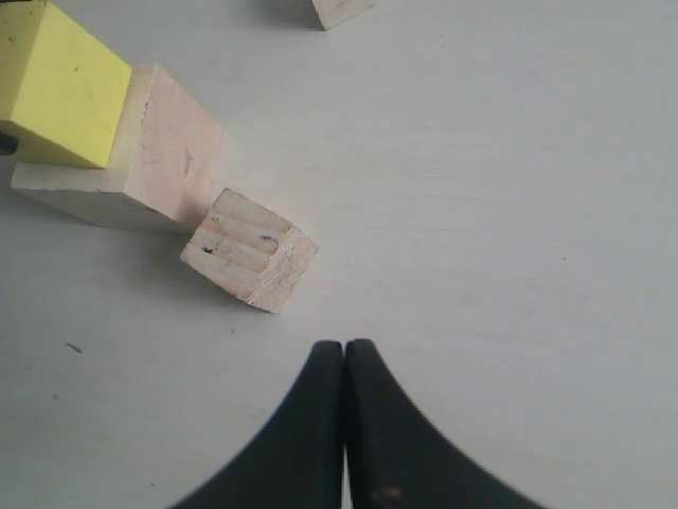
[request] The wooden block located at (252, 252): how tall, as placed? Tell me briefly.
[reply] It's 2.0 inches tall.
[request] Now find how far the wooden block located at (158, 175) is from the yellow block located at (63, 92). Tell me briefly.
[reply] It's about 2.7 inches.
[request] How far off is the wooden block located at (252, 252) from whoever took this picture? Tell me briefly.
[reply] Its depth is about 11.2 inches.
